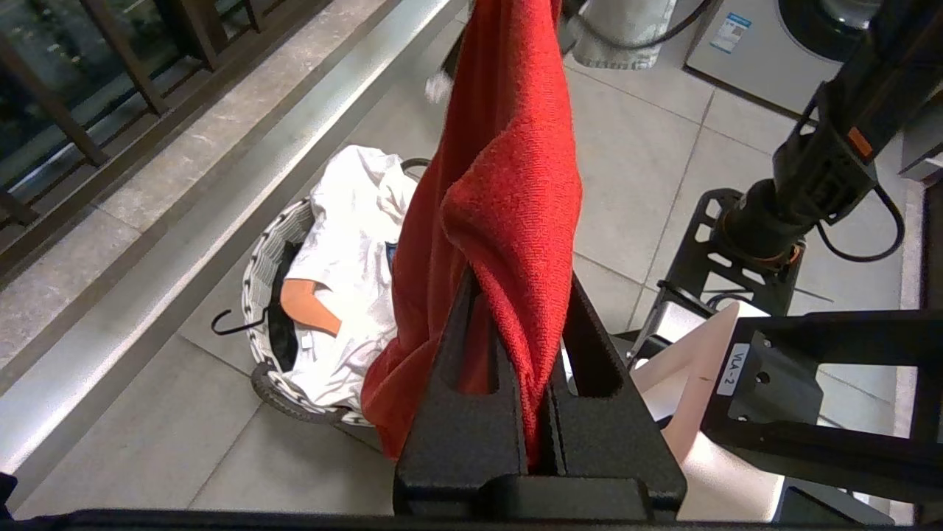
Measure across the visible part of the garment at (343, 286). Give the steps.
Physical span ≈ 40.9 cm
Endpoints: (327, 406), (362, 147)
Span in pixels = √((362 − 327)² + (406 − 147)²) = 261 px
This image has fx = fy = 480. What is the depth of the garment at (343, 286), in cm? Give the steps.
Distance = focal length × physical span / span in pixels = 480 × 40.9 / 261 = 75.2 cm
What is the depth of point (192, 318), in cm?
100.3
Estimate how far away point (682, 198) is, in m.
1.303
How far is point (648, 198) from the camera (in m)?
1.291
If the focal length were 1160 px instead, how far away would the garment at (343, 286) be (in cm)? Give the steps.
Distance = focal length × physical span / span in pixels = 1160 × 40.9 / 261 = 181.8 cm
